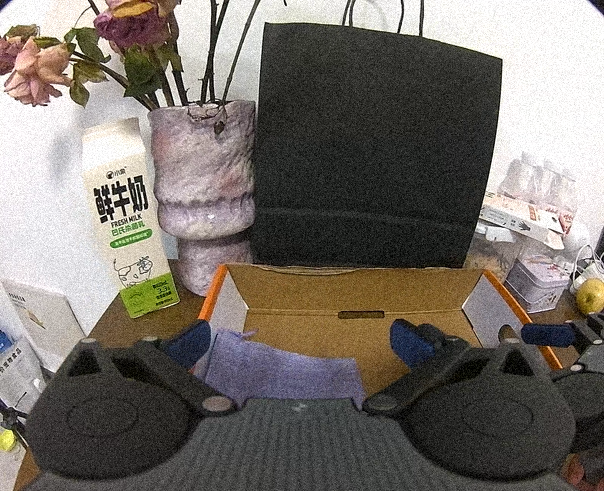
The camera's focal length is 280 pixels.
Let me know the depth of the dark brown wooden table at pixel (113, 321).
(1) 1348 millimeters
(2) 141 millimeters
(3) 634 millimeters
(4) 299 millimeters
(4) 299 millimeters

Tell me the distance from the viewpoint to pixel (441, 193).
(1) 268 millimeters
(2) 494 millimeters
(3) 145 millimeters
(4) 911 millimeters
(1) 268 millimeters

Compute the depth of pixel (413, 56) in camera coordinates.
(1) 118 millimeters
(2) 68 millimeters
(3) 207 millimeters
(3) 207 millimeters

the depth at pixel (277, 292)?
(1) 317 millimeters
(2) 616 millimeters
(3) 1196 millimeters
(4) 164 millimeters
(1) 317 millimeters

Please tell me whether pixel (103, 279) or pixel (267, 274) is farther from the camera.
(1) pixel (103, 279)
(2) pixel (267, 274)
(1) pixel (103, 279)

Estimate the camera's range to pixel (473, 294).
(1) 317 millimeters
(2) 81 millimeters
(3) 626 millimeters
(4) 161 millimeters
(1) 317 millimeters

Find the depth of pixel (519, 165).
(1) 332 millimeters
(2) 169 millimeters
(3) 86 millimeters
(1) 332 millimeters

